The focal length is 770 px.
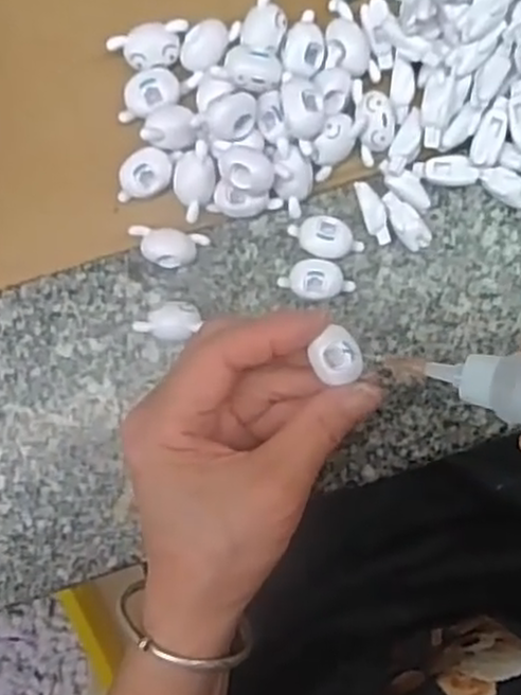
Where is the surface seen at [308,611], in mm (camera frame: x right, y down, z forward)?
(27, 149, 423)

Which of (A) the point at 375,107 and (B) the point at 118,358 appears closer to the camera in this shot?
(A) the point at 375,107

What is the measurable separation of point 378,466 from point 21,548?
0.586 feet

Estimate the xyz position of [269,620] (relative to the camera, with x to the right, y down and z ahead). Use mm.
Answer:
(5, 153, 420)

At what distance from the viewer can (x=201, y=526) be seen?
0.276 metres

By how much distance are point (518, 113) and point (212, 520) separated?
21.4 cm

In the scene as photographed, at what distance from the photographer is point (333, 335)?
0.938 ft

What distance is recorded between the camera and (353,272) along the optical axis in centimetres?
36.1

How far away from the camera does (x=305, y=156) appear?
0.341m

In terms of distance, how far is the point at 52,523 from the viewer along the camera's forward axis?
1.247ft

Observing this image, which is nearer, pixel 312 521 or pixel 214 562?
pixel 214 562

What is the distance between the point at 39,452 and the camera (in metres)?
0.380

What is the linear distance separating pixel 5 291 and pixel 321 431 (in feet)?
0.591

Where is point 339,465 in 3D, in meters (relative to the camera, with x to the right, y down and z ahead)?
(0.038, 0.057, 0.362)

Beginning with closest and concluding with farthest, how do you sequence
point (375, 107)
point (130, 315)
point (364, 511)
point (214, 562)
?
point (214, 562)
point (375, 107)
point (130, 315)
point (364, 511)

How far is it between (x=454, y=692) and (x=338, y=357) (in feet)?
0.472

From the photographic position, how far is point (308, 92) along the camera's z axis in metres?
0.327

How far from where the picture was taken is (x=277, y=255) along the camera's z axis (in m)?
0.366

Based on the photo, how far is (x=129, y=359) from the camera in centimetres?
37.5

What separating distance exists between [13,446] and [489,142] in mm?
261

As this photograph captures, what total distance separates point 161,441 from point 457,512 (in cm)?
25.4

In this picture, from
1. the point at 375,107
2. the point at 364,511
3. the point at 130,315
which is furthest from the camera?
the point at 364,511

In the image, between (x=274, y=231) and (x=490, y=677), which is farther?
(x=274, y=231)
